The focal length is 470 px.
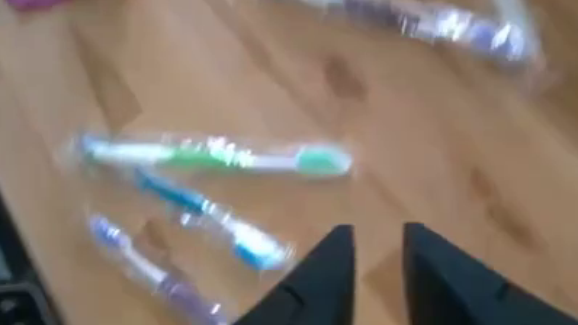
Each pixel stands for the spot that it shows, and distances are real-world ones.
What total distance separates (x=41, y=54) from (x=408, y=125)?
0.992 feet

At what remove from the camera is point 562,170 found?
0.749ft

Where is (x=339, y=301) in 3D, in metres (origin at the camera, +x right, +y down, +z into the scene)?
(0.007, 0.020, 0.069)

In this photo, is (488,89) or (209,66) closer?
(488,89)

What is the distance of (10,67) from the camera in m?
0.407

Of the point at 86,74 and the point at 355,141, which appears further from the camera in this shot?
the point at 86,74

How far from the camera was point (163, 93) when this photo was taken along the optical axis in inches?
13.40

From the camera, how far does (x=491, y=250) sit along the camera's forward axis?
234 millimetres

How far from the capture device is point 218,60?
32.8 cm

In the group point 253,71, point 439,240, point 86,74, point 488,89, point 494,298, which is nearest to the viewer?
point 494,298

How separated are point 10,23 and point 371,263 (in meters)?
0.364

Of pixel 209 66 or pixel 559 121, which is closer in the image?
pixel 559 121

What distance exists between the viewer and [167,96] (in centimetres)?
33.8

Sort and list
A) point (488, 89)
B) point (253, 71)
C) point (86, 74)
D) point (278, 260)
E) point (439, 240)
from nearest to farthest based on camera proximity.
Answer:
1. point (439, 240)
2. point (488, 89)
3. point (278, 260)
4. point (253, 71)
5. point (86, 74)

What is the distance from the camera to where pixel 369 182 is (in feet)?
0.880

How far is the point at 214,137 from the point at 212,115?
0.051 ft

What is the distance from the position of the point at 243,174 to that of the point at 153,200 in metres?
0.067

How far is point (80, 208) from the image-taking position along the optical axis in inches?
13.64

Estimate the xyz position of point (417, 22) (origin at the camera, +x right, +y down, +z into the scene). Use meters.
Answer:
(0.077, -0.084, 0.273)

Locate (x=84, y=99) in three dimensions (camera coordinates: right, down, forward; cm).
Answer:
(-15.1, -4.7, 36.7)

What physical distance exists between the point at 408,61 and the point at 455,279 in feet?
0.723

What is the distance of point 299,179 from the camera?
28.4cm

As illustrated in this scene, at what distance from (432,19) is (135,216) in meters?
0.229
